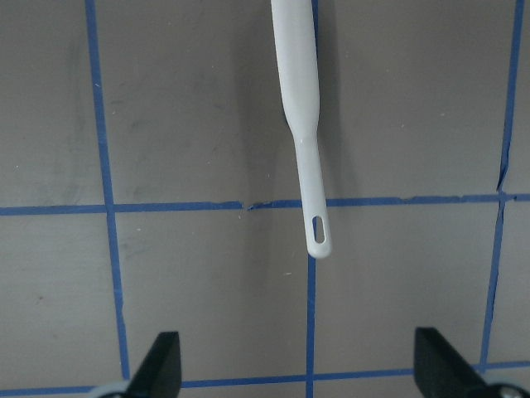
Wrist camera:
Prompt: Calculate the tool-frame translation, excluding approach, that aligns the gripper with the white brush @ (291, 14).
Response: right by 0.4in, up by 8.5in

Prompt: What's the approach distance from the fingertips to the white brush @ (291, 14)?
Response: 8.9in

